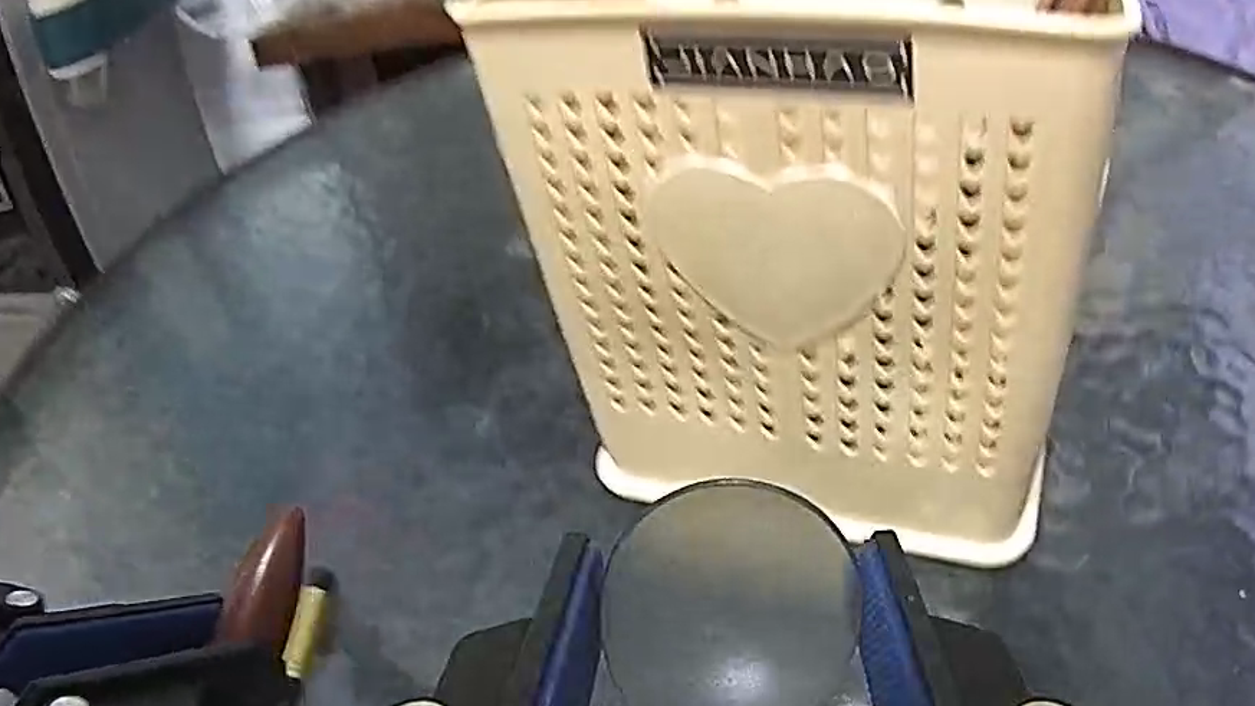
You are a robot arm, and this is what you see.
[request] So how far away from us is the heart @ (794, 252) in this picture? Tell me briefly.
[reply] The distance between the lens and the heart @ (794, 252) is 19.0 centimetres.
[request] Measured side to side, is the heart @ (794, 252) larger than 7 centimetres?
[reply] no
